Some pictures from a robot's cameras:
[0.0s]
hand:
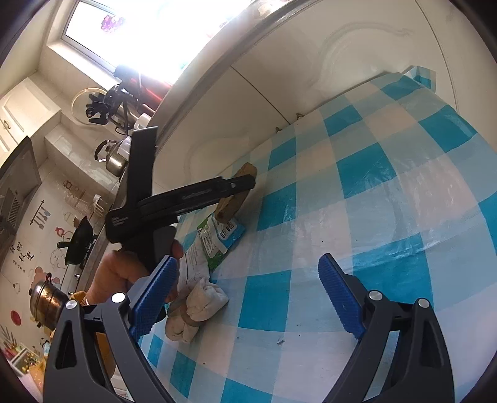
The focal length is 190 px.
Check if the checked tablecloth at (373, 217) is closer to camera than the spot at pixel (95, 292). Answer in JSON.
{"value": true}
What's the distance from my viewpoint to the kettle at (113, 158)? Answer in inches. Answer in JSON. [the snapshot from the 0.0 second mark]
{"value_in": 30.8}
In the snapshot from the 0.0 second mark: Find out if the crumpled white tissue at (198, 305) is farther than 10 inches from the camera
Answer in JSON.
{"value": false}
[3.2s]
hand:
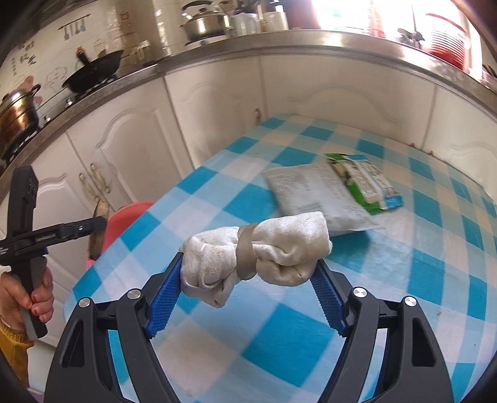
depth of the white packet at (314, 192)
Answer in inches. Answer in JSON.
{"value_in": 7.8}
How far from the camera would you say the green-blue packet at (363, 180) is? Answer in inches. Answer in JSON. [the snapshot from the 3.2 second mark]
{"value_in": 8.4}
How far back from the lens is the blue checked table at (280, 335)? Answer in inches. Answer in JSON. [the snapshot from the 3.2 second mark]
{"value_in": 4.8}
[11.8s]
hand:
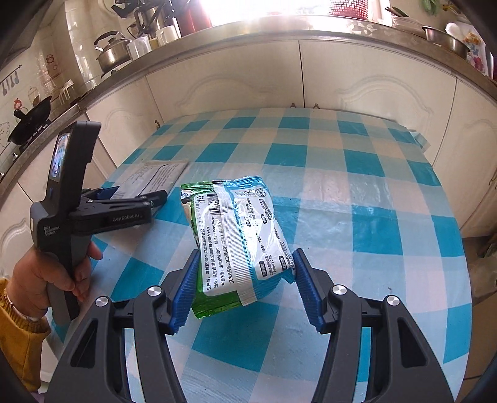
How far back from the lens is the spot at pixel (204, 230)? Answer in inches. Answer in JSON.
{"value_in": 4.8}
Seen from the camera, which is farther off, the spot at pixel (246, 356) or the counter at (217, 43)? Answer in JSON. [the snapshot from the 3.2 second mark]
{"value": "counter at (217, 43)"}
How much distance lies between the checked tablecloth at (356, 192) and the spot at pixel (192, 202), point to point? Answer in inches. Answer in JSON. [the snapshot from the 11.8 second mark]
{"value_in": 6.9}
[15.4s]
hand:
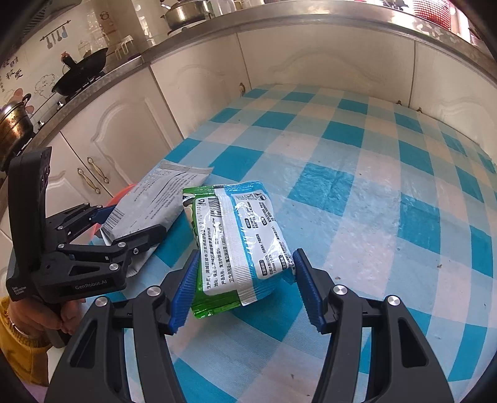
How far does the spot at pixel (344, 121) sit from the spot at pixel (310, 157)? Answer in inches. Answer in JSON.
{"value_in": 4.5}
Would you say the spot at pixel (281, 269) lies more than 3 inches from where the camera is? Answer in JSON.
{"value": true}
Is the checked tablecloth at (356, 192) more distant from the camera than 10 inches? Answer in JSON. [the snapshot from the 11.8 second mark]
{"value": false}
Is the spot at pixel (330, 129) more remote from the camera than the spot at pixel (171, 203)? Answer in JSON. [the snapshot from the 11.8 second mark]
{"value": true}
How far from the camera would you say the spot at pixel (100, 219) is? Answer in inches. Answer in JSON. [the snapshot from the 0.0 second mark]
{"value_in": 39.5}
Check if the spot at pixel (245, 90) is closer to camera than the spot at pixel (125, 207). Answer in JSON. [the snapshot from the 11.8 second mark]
{"value": false}
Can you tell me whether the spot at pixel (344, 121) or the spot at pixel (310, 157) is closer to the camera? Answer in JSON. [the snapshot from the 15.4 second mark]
{"value": "spot at pixel (310, 157)"}
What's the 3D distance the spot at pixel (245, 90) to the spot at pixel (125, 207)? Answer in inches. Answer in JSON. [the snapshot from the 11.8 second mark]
{"value_in": 14.6}
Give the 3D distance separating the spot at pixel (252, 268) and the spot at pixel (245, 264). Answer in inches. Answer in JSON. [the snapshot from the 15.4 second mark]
{"value_in": 0.2}
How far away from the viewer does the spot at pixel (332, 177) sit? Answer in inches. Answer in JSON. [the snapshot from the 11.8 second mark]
{"value_in": 8.5}
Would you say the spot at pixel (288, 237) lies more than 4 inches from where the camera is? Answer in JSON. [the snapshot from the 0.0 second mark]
{"value": true}
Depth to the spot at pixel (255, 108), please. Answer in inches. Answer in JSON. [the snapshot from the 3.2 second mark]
{"value_in": 18.6}
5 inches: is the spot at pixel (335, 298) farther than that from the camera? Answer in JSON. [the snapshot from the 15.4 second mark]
{"value": false}
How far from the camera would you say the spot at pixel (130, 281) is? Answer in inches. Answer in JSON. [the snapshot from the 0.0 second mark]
{"value_in": 6.3}
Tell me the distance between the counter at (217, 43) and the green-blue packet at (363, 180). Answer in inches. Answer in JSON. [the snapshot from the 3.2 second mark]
{"value_in": 18.2}
